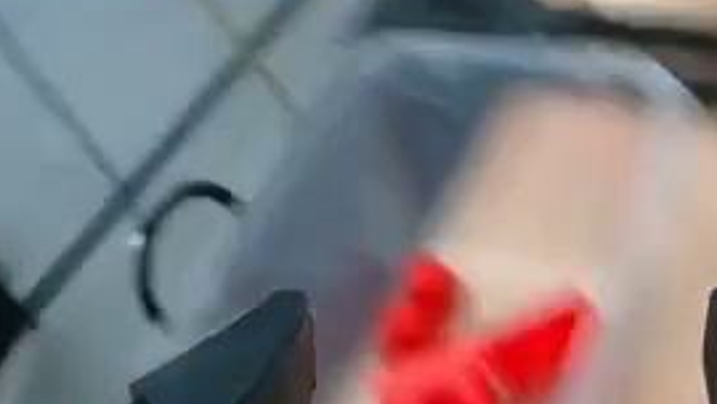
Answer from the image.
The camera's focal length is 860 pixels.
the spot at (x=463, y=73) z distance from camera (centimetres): 48.5
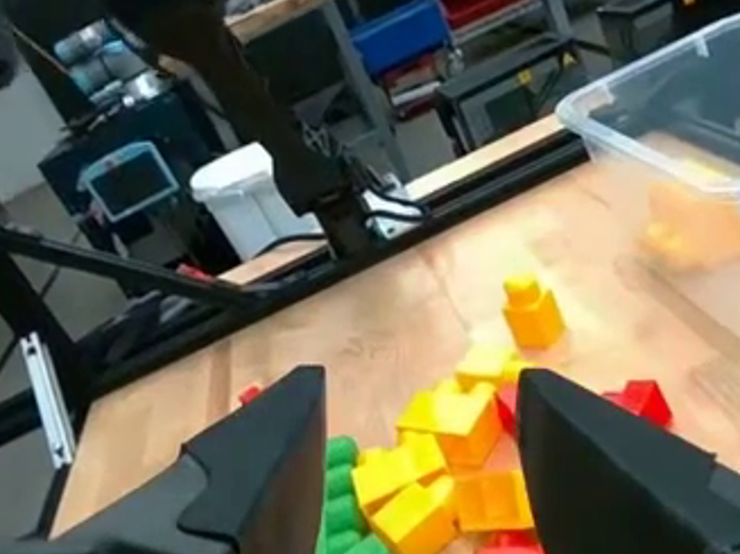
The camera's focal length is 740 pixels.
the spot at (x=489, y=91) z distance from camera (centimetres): 248.4
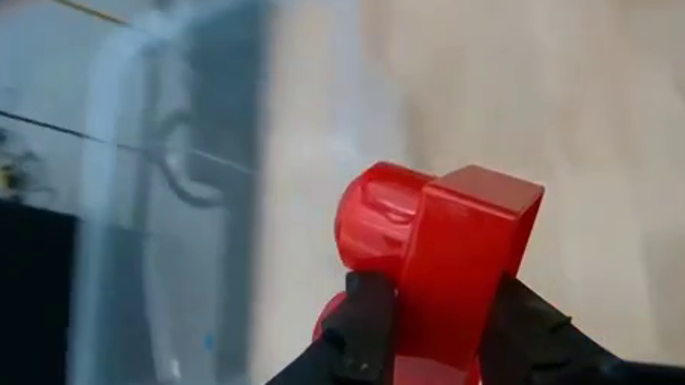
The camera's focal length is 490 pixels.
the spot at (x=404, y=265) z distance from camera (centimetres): 9.7
